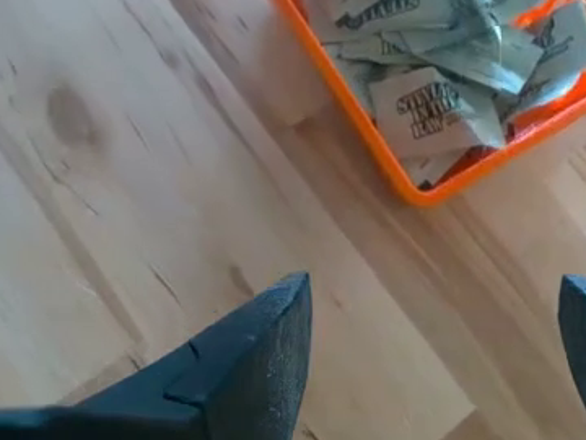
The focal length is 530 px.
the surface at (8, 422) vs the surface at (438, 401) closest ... surface at (8, 422)
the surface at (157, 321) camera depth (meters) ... 0.225
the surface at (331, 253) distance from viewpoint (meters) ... 0.227
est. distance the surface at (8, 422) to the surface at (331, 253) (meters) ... 0.190
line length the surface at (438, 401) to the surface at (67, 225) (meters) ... 0.168
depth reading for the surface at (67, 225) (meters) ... 0.237
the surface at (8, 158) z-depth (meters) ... 0.247
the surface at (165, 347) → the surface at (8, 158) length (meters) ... 0.106
